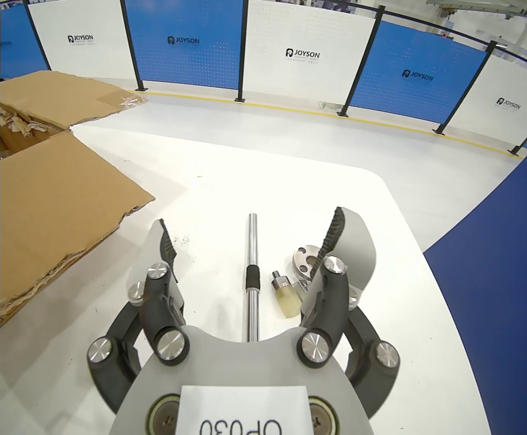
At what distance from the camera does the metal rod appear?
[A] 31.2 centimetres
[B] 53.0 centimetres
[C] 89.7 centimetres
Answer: [A] 31.2 centimetres
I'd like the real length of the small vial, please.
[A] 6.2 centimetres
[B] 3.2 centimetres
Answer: [A] 6.2 centimetres
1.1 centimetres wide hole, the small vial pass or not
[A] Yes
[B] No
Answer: [B] No
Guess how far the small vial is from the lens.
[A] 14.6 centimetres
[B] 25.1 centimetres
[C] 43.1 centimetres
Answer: [B] 25.1 centimetres
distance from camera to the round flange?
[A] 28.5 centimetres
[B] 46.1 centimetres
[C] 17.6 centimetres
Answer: [A] 28.5 centimetres
